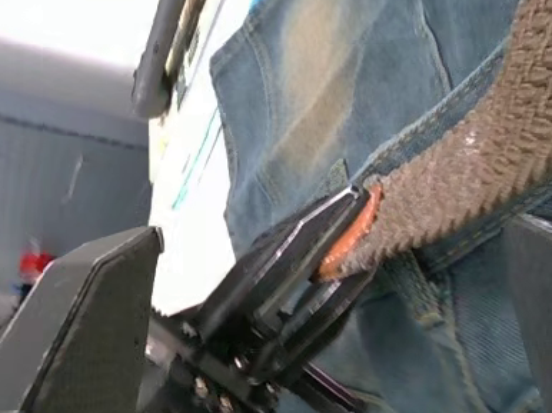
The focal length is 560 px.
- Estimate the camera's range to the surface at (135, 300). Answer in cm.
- It's roughly 9.3 centimetres from the lens.
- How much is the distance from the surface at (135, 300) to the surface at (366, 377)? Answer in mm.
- About 138 millimetres, straight-line.
